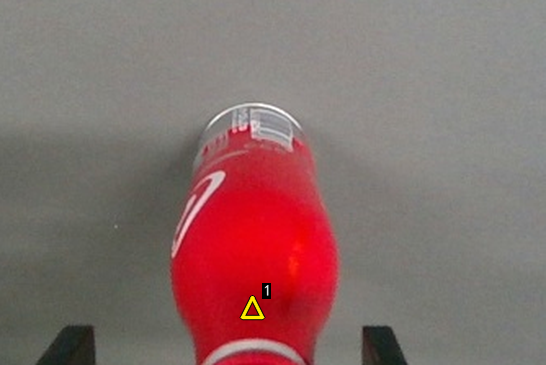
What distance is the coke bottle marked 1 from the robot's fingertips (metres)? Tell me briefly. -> Around 0.017 m, I'd say.
